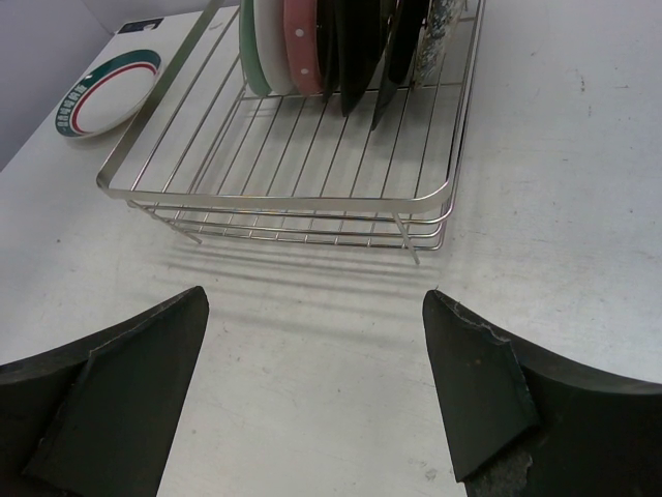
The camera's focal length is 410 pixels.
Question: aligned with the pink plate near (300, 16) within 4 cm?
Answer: yes

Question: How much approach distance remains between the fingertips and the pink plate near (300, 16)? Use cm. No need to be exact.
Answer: 30 cm

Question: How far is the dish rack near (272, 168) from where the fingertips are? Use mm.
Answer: 333 mm

